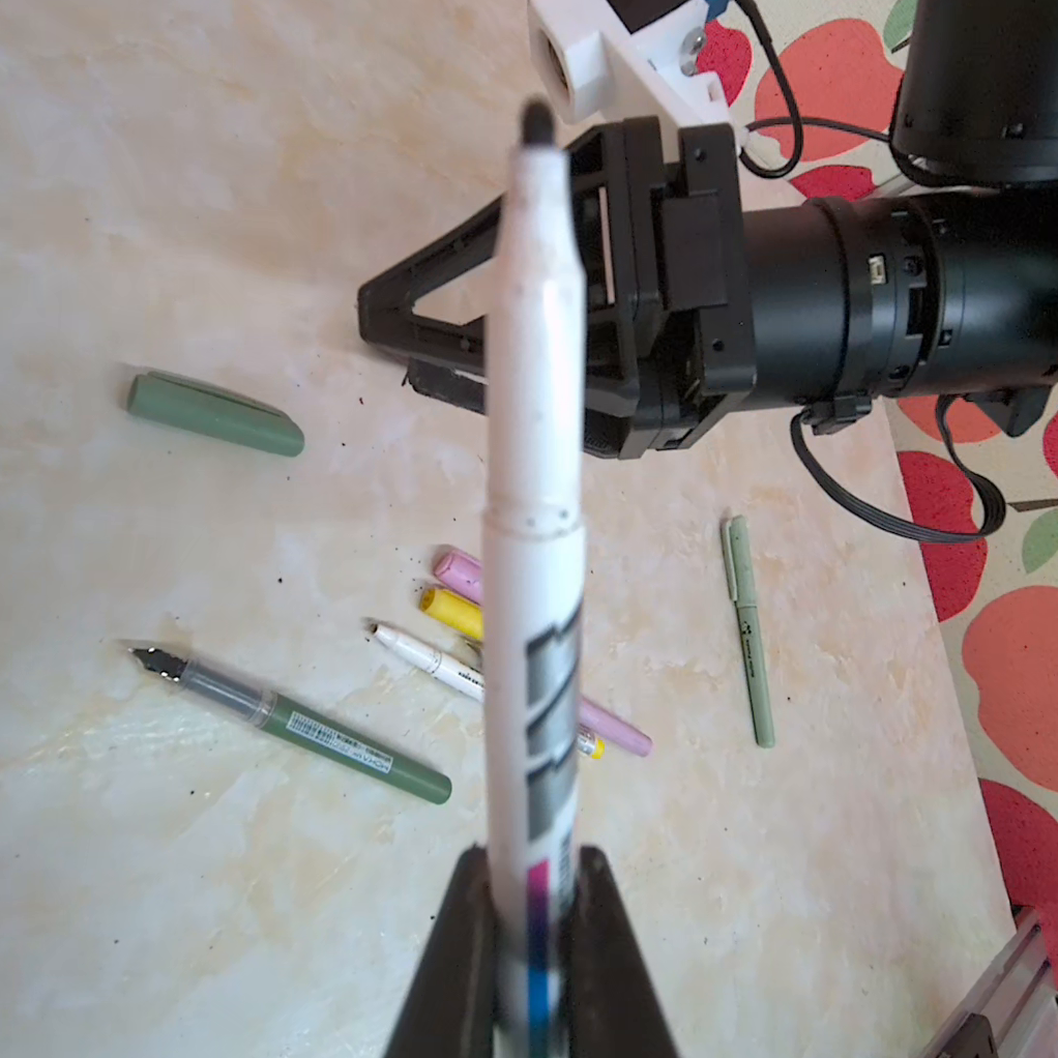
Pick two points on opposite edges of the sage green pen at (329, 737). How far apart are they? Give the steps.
Actual size ≈ 12.0 cm
Edge pixels: (133, 653), (450, 789)
Size in pixels = √((450 − 133)² + (789 − 653)²) = 345 px
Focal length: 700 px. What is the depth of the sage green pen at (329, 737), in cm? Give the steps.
Distance from the camera = focal length × actual size / size in pixels = 700 × 12.0 / 345 = 24.3 cm
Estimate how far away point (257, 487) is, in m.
0.25
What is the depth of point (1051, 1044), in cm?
61.9
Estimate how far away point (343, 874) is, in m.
0.24
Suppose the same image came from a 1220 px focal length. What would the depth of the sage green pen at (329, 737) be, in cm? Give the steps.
Distance from the camera = focal length × actual size / size in pixels = 1220 × 12.0 / 345 = 42.4 cm
